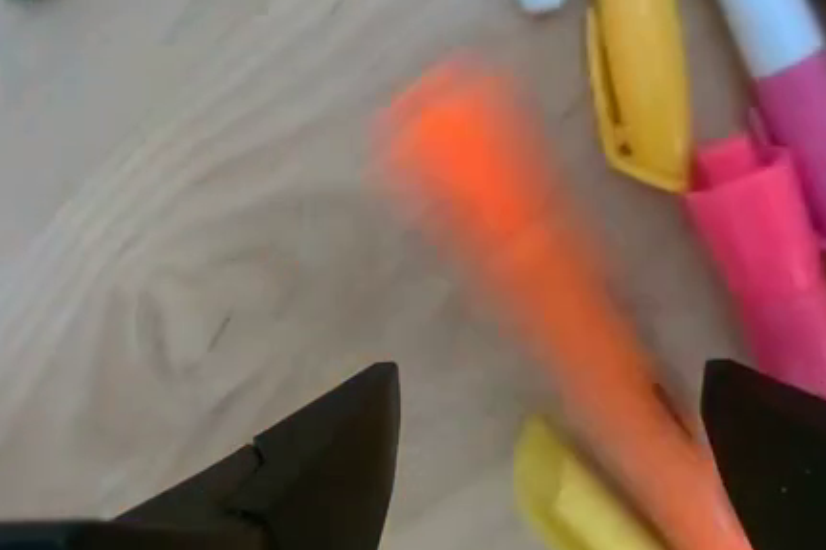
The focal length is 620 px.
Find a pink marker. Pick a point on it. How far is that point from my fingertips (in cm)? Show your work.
Where the fingertips would meet: pixel (545, 382), depth: about 11.0 cm
Pink marker: pixel (744, 202), depth: about 10.0 cm
Ahead = object depth - fingertip depth = 10.0 - 11.0 = -1.0 cm
Right of the fingertips: about 3.1 cm
Down from the fingertips: about -3.1 cm
Distance = sqrt(ahead^2 + right^2 + down^2) = sqrt((-1.0)^2 + 3.1^2 + (-3.1)^2) = 4.5 cm
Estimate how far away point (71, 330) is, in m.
0.117
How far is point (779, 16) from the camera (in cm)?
9.9
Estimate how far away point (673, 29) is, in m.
0.101
